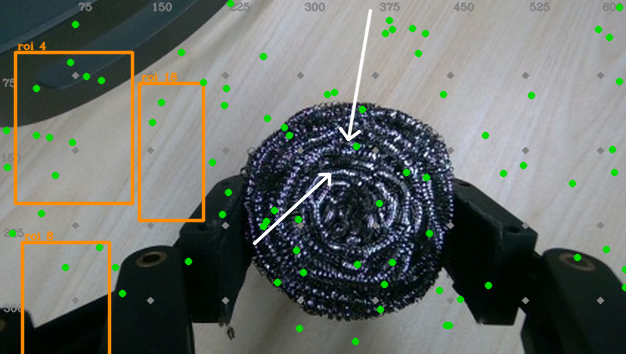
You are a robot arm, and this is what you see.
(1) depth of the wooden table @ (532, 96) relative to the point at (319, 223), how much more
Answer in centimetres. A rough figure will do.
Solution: 7cm
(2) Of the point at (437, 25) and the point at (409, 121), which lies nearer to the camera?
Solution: the point at (409, 121)
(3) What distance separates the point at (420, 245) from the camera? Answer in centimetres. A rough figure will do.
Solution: 8cm
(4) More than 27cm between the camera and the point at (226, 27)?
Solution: no
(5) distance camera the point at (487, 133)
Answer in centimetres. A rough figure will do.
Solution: 14cm
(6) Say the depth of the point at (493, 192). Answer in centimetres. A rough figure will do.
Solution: 14cm
